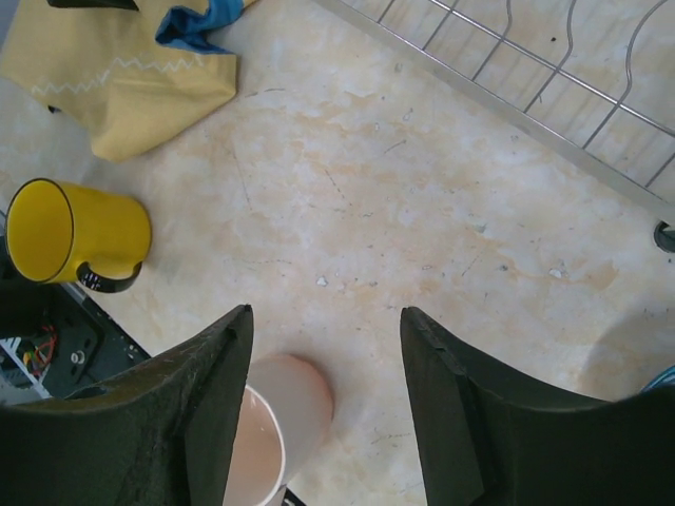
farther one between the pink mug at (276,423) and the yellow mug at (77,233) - The yellow mug
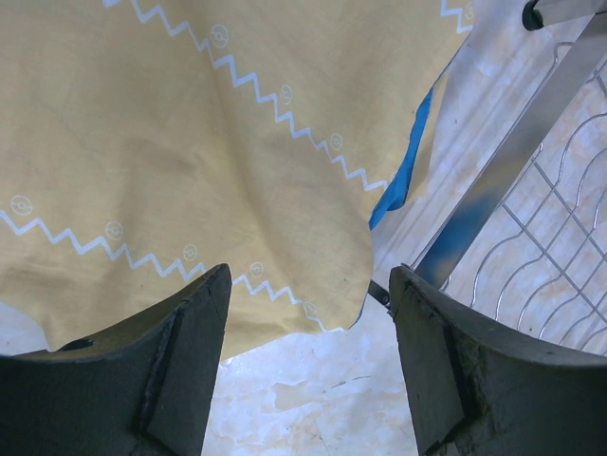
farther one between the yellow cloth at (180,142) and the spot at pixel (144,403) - The yellow cloth at (180,142)
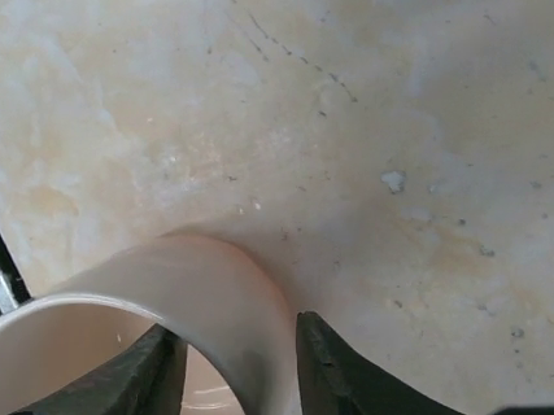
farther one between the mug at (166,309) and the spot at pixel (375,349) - The spot at pixel (375,349)
